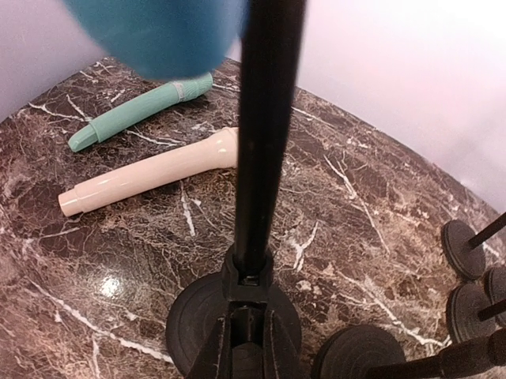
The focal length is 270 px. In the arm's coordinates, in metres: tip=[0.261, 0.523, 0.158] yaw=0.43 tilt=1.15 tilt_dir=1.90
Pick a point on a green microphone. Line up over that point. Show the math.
Green microphone: at (111, 122)
Spot straight below the gripper: (210, 355)
Offset right in the picture ≈ -0.150 m
Offset up in the picture ≈ 0.243 m
Picture right, in the arm's axes = (cos(yaw), sin(yaw)) = (cos(0.43), sin(0.43)) = (0.909, 0.417)
Picture up, in the arm's axes = (-sin(yaw), cos(yaw)) = (-0.417, 0.909)
Move = offset right × picture right + offset up × picture up = -0.150 × (0.909, 0.417) + 0.243 × (-0.417, 0.909) = (-0.238, 0.158) m
Goal = tip + move = (0.261, 0.523) + (-0.238, 0.158) = (0.023, 0.681) m
Length of the move = √((-0.238)² + 0.158²) = 0.286 m
Lined up before the move (within 0.02 m)? 0.286 ≥ 0.02, so no
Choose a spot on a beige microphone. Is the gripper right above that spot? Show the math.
Beige microphone: at (215, 151)
Spot straight below the gripper: (210, 355)
Offset right in the picture ≈ -0.013 m
Offset up in the picture ≈ 0.203 m
Picture right, in the arm's axes = (cos(yaw), sin(yaw)) = (cos(0.43), sin(0.43)) = (0.909, 0.417)
Picture up, in the arm's axes = (-sin(yaw), cos(yaw)) = (-0.417, 0.909)
Move = offset right × picture right + offset up × picture up = -0.013 × (0.909, 0.417) + 0.203 × (-0.417, 0.909) = (-0.096, 0.179) m
Goal = tip + move = (0.261, 0.523) + (-0.096, 0.179) = (0.165, 0.702) m
Length of the move = √((-0.096)² + 0.179²) = 0.203 m
Lined up (within 0.02 m)? 0.203 ≥ 0.02, so no
